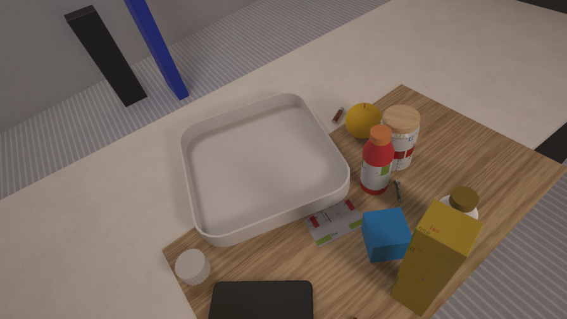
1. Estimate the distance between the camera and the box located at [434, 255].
Approximately 279 mm.
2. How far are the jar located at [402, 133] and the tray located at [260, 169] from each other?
Approximately 260 mm.
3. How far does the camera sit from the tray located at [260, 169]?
Approximately 587 mm.
